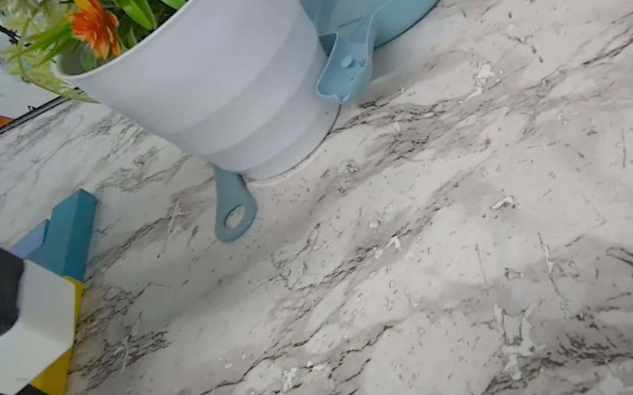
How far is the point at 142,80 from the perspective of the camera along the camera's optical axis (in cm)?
28.4

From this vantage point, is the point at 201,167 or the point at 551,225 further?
the point at 201,167

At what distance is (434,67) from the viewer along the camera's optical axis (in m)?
0.32

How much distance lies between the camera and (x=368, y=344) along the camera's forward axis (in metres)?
0.24

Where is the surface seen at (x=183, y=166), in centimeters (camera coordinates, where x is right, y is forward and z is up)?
(-9.5, 44.2, 2.3)

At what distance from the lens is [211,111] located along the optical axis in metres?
0.30

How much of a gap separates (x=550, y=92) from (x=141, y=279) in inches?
11.40

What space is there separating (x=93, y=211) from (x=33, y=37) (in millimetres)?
168

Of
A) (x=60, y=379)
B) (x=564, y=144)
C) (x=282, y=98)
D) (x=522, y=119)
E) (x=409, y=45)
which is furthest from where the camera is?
(x=60, y=379)

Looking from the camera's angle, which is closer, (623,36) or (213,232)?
(623,36)

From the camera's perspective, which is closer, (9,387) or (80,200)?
(9,387)

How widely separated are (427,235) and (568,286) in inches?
3.09

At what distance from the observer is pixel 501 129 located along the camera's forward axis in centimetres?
26.0

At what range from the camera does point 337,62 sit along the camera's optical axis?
1.084ft

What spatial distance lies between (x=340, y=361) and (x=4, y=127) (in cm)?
71.0

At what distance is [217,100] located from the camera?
297mm

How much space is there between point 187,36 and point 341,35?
0.11 metres

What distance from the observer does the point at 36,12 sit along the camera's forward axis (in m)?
0.35

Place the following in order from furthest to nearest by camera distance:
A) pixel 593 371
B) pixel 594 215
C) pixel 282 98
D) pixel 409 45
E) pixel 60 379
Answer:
pixel 60 379, pixel 409 45, pixel 282 98, pixel 594 215, pixel 593 371

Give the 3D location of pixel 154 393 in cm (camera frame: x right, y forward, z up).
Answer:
(-8.2, 32.0, -10.0)

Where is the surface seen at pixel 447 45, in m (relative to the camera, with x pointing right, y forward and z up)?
(0.087, 0.325, 0.094)

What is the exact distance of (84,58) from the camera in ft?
1.02

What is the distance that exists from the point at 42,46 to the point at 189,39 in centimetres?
8.4
